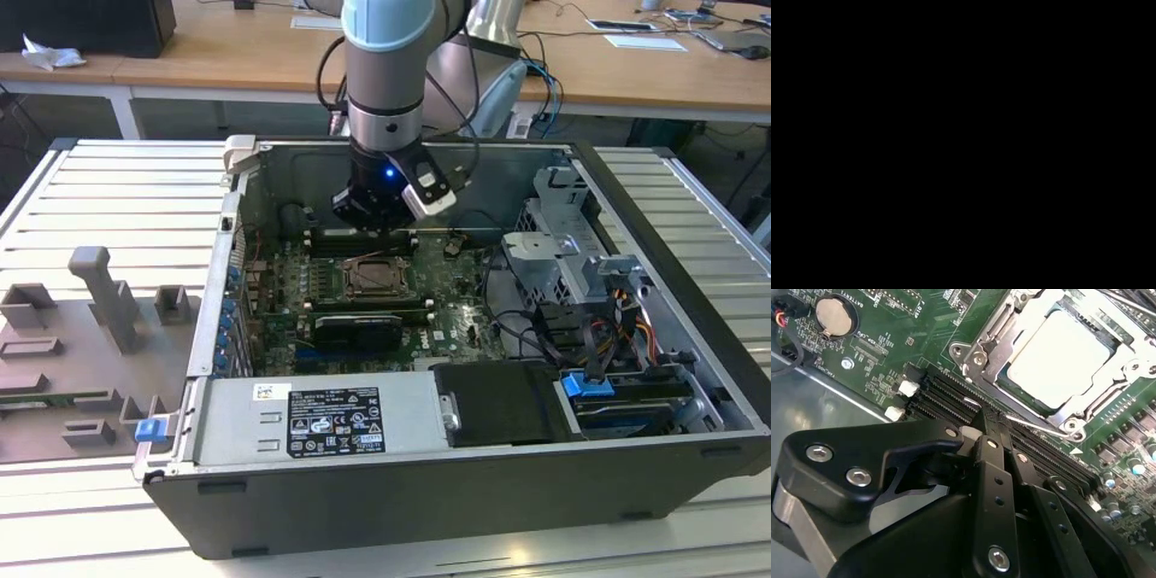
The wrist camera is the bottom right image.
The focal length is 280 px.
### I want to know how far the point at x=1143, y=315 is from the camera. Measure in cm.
13.4

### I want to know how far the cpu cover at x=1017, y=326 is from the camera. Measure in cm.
14.0

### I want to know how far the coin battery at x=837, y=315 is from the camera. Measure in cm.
15.2

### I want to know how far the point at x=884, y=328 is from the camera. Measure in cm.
15.8

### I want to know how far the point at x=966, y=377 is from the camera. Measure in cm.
16.3

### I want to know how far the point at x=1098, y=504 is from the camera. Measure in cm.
18.4

